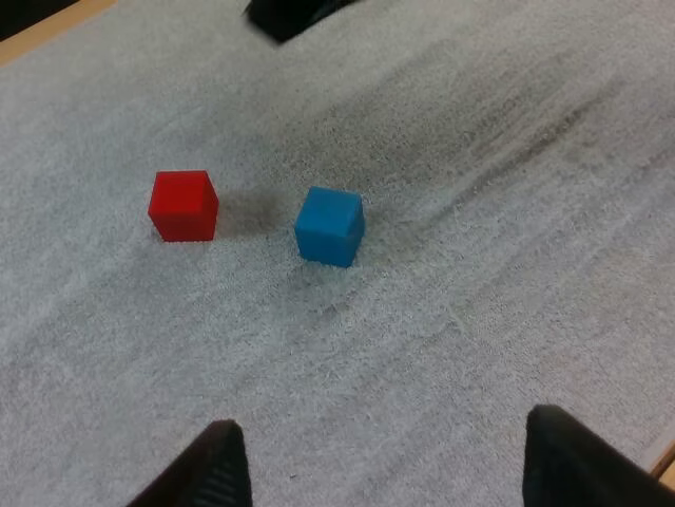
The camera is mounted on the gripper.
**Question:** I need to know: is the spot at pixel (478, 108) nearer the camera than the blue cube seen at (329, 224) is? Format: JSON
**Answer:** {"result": false}

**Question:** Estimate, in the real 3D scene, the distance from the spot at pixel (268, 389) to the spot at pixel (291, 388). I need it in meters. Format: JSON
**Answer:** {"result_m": 0.016}

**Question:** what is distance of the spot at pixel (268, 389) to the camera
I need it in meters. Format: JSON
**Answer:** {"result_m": 0.427}

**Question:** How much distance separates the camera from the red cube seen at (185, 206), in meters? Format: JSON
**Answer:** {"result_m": 0.467}

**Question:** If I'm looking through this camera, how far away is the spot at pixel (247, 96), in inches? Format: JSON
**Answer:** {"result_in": 23.2}

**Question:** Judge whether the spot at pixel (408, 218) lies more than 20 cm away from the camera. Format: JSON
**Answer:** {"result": true}

